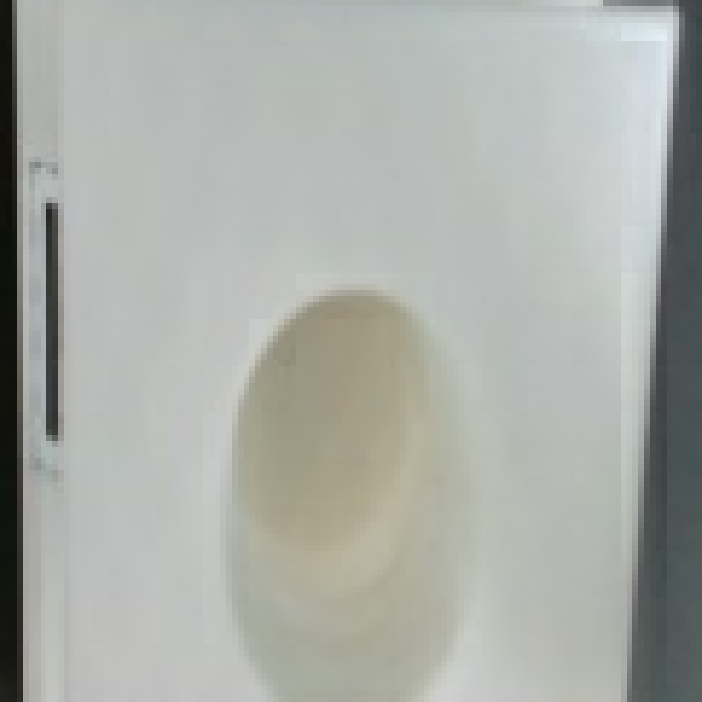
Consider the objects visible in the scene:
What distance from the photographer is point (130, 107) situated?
8.1 centimetres

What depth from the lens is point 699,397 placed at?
162 mm

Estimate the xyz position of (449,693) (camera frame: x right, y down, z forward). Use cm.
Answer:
(1.0, 1.9, 9.1)

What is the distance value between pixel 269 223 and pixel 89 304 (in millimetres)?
17

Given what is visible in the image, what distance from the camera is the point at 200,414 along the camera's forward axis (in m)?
0.085

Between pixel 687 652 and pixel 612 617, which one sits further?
pixel 687 652

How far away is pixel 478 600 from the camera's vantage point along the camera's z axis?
0.297 feet

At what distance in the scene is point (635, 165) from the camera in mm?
89

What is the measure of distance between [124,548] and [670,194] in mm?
106

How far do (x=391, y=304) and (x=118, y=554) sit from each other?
29 millimetres

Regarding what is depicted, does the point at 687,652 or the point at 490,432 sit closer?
the point at 490,432

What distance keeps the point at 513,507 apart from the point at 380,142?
0.078 ft

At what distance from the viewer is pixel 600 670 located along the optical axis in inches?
3.65

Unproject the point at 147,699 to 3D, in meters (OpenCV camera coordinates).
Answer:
(-0.020, 0.019, 0.086)

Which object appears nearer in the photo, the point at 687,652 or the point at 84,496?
the point at 84,496

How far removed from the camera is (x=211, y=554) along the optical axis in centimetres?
8.6

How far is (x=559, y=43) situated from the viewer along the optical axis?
8.7cm

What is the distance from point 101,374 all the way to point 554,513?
0.044 meters

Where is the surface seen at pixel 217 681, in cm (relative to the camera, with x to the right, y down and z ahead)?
(-1.3, 1.8, 8.7)

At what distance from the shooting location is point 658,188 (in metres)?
0.089
